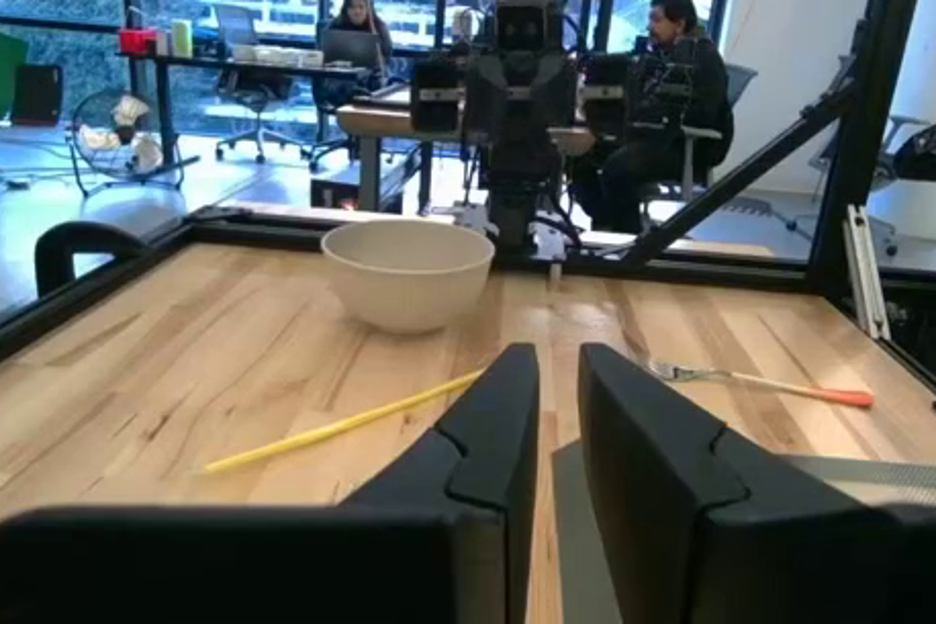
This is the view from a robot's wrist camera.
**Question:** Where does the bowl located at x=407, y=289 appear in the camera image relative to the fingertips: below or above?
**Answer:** above

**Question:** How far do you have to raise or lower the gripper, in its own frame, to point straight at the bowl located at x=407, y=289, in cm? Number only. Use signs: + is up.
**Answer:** -15.0

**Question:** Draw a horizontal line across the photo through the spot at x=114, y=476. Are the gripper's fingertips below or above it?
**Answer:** above

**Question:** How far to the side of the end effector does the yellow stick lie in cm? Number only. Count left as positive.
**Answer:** 11.5

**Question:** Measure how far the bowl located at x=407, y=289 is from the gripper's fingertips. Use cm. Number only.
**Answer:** 44.1

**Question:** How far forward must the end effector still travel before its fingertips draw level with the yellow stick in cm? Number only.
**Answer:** 27.8

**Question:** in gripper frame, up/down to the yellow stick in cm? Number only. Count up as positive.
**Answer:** -19.6

